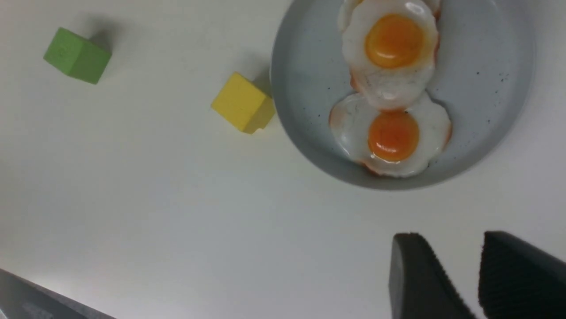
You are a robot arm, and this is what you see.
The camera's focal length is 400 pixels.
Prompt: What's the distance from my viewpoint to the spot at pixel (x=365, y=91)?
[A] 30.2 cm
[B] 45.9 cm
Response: [A] 30.2 cm

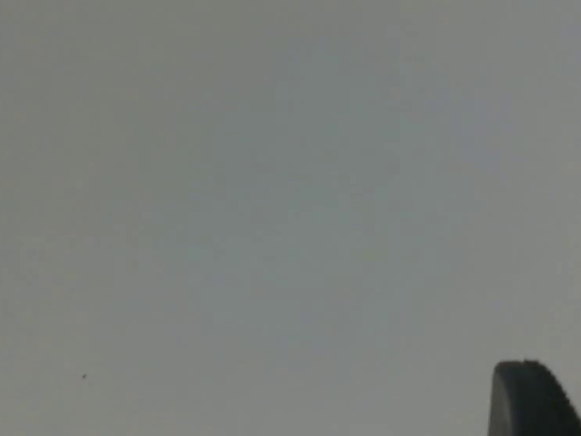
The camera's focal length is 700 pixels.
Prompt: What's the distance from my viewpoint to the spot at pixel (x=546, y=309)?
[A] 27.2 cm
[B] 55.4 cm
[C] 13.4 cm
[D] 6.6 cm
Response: [B] 55.4 cm

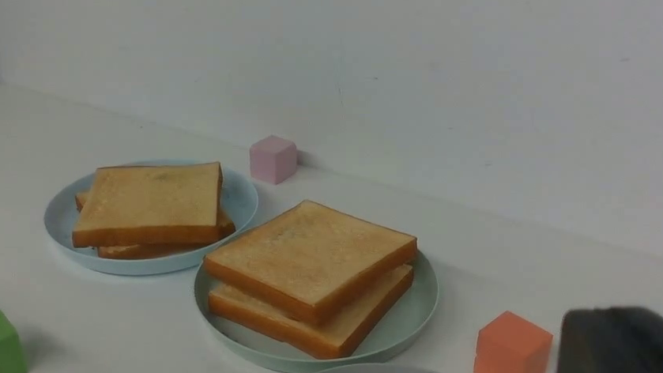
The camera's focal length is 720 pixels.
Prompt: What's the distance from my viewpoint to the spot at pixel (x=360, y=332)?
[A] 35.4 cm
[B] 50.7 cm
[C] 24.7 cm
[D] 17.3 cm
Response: [B] 50.7 cm

